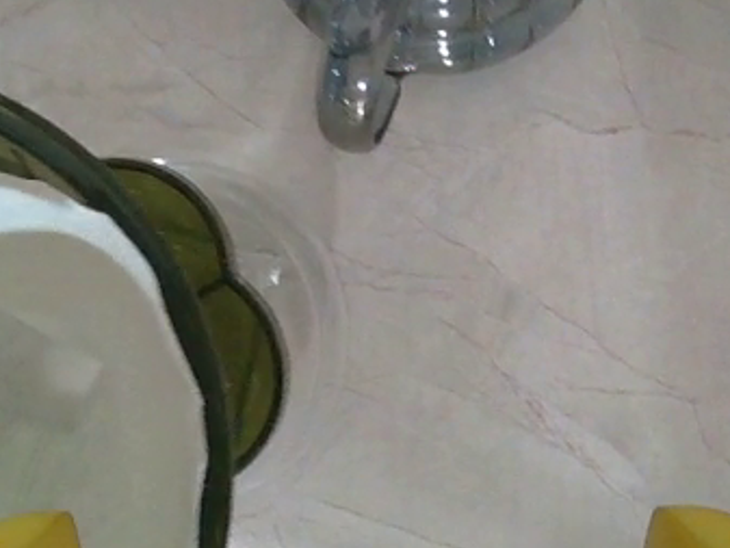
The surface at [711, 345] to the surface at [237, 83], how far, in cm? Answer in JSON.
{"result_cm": 17.4}
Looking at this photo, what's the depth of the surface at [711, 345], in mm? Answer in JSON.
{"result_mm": 271}
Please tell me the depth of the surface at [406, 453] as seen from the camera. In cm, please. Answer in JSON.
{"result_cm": 27.9}
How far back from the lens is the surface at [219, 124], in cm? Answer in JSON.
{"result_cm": 27.9}
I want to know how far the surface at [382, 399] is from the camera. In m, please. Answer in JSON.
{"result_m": 0.279}
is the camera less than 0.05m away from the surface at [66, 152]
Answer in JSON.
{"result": false}
